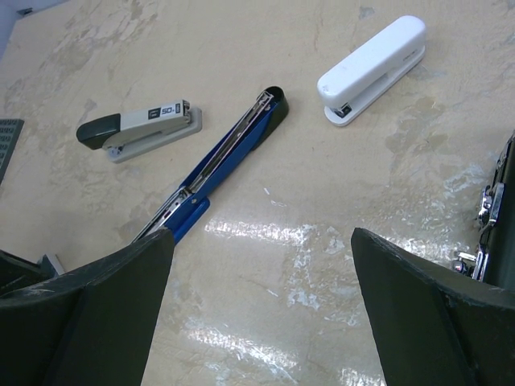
Lateral offset direction of the blue stapler @ x=228, y=163 relative to the TCP: left or right? Tell me briefly. -> Left, no doubt.
Given the gripper's current pointing direction, how far ahead of the fingertips is the white stapler @ x=373, y=69? Tell me briefly. -> The white stapler @ x=373, y=69: 0.168 m.
Give me the side offset to the white stapler @ x=373, y=69, measured from the fingertips. Answer in a sentence. -> It comes to 0.092 m right.
Looking at the gripper, is the grey stapler @ x=142, y=127 off to its left or its right? Answer in a sentence. -> Pretty sure it's left.
Going 0.07 m along the direction the fingers point: short of the blue stapler @ x=228, y=163 still? -> yes
Is the grey stapler @ x=142, y=127 beyond where the jaws end up after a 0.09 m advance along their pointing direction? -> yes
